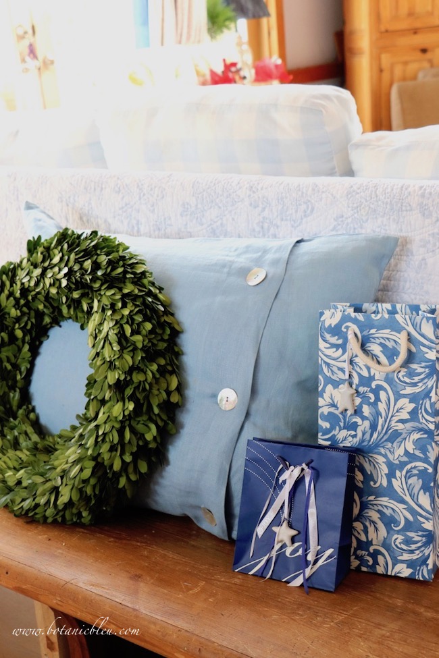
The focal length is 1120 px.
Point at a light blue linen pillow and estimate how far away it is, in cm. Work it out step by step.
Location: (235, 353)
Opposite edges: (148, 507), (297, 242)
Size in the image = √((297 − 148)² + (507 − 242)²) = 304 px
Actual size ≈ 40.8 cm
Distance from the camera = focal length × actual size / size in the image = 1120 × 40.8 / 304 = 150.3 cm
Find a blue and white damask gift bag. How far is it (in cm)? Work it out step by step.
Location: (385, 429)
Opposite edges: (371, 304), (404, 575)
Size in the image = √((404 − 371)² + (575 − 304)²) = 273 px
Actual size ≈ 34.2 cm
Distance from the camera = focal length × actual size / size in the image = 1120 × 34.2 / 273 = 140.3 cm
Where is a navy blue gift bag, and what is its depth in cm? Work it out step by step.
Location: (295, 514)
Opposite edges: (295, 444), (296, 586)
Size in the image = √((296 − 295)² + (586 − 444)²) = 142 px
Actual size ≈ 17.8 cm
Distance from the camera = focal length × actual size / size in the image = 1120 × 17.8 / 142 = 140.4 cm
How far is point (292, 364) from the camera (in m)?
1.483
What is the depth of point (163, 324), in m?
1.527
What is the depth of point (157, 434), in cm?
150.1
